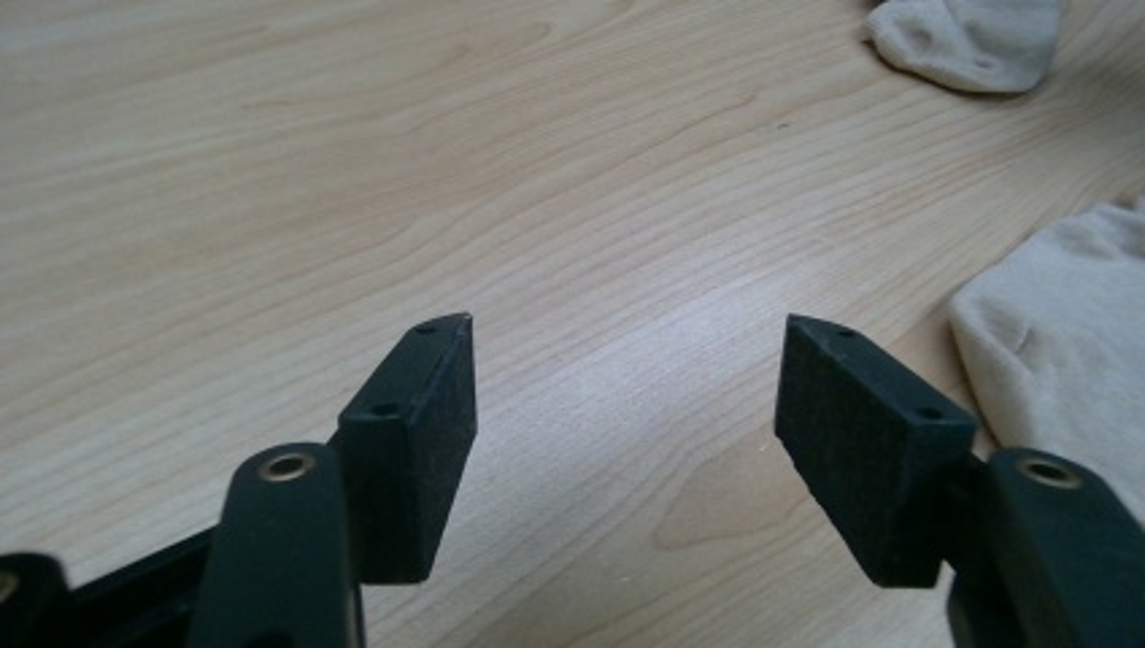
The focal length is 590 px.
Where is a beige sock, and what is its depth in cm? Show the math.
Location: (970, 44)
Opposite edges: (876, 45), (1054, 45)
Span in pixels = 1054 - 876 = 178 px
Actual span: about 7.8 cm
Depth = focal length * actual span / span in pixels = 590 * 7.8 / 178 = 25.9 cm
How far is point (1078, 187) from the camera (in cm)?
22.5
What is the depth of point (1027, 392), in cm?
15.9
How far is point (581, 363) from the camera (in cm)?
17.3
